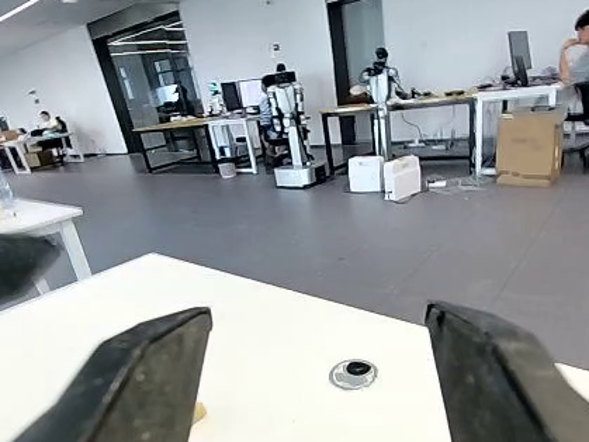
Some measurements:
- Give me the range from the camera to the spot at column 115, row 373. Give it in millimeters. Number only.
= 67
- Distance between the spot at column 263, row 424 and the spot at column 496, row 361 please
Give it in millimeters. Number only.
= 373
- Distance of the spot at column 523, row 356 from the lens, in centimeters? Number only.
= 6.2
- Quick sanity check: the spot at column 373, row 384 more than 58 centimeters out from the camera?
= no
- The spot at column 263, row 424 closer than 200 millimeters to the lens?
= no
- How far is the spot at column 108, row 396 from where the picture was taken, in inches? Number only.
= 2.5
